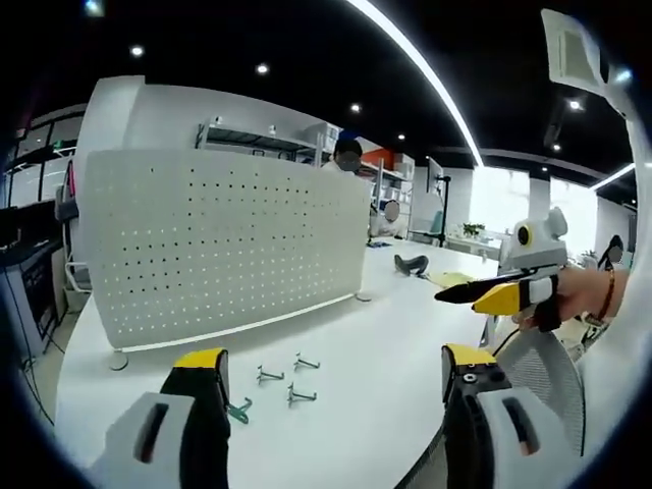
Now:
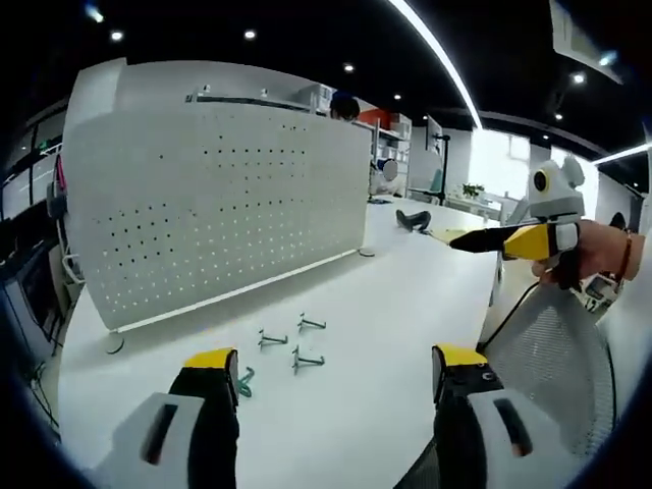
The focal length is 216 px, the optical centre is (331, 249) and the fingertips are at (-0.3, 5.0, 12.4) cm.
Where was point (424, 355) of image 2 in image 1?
[412, 394]
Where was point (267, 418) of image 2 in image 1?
[262, 443]
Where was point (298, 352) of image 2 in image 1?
[292, 388]
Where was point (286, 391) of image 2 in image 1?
[281, 422]
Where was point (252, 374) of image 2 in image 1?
[249, 404]
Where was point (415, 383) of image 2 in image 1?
[402, 419]
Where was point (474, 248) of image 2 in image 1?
[459, 299]
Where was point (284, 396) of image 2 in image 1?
[279, 426]
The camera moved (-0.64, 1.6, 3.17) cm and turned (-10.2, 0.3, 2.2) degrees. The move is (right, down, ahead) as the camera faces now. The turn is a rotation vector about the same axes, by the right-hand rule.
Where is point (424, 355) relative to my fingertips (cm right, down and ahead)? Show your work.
Match in image 1: (412, 394)
Lens distortion: too large to triangulate
Depth: about 28.4 cm
Right of the camera: about 14.4 cm
Down from the camera: about 16.4 cm
From the fingertips = (right, down, depth) - fingertips = (14.4, 16.4, 28.4) - (-0.3, 5.0, 12.4) = (14.7, 11.4, 16.0) cm
Between the fingers? no
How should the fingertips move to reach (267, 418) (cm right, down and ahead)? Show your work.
Match in image 1: (262, 443)
Lens distortion: too large to triangulate
Depth: about 18.3 cm
Right of the camera: about -7.4 cm
Down from the camera: about 19.3 cm
From the fingertips = (right, down, depth) - fingertips = (-7.4, 19.3, 18.3) - (-0.3, 5.0, 12.4) = (-7.1, 14.3, 5.9) cm
Between the fingers? no
